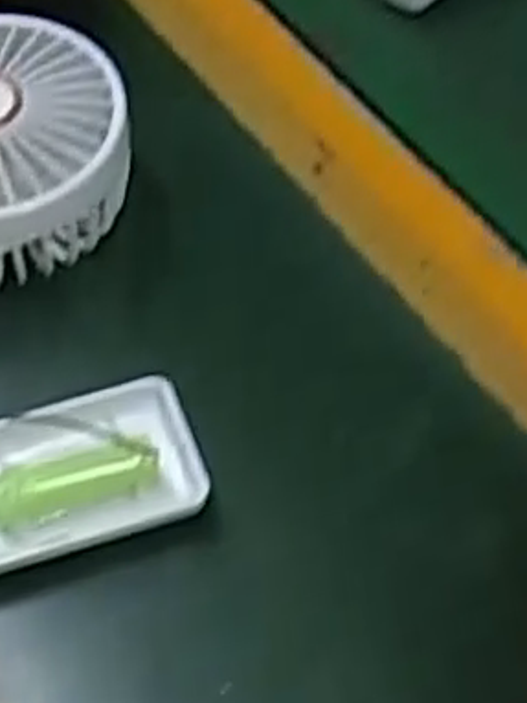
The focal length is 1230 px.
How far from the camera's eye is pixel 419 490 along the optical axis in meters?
0.35

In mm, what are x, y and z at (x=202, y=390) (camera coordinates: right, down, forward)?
(-18, 12, 366)

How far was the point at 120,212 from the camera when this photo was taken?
1.332 ft

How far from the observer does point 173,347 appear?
0.37 meters

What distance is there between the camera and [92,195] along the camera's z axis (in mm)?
387

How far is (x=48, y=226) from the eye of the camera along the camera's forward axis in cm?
37.7

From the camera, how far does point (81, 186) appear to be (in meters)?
0.37

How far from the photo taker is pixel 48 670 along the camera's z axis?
34.3 cm

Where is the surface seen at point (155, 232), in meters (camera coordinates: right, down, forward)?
(-0.036, -0.038, 0.406)

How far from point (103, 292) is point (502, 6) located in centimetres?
21.6

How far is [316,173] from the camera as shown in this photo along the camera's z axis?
16.80 inches

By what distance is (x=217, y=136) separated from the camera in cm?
43.4

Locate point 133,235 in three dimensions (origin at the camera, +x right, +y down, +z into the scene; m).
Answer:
(-0.043, -0.037, 0.404)
